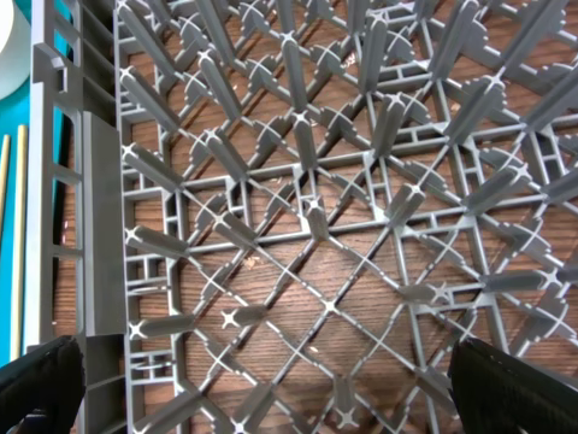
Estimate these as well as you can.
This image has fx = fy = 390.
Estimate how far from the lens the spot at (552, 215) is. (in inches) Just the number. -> 11.0
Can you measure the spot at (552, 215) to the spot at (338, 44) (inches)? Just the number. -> 7.7
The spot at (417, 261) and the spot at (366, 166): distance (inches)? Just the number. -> 3.0
